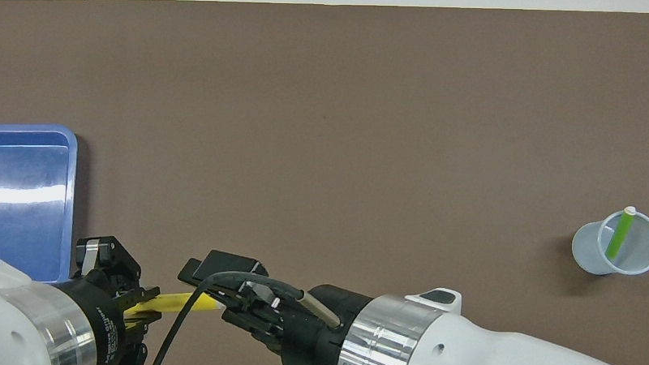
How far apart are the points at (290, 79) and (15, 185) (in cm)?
47.2
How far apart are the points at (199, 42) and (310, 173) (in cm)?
29.3
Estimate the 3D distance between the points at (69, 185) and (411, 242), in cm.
54.3
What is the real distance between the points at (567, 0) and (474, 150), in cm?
31.2
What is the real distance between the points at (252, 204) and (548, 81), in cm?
53.1
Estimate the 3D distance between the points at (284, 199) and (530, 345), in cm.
61.2
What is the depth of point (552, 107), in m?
0.92
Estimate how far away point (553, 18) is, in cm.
93.4
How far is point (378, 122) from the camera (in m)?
0.91
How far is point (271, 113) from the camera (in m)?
0.91
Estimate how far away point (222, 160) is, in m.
0.89
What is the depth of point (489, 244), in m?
0.88
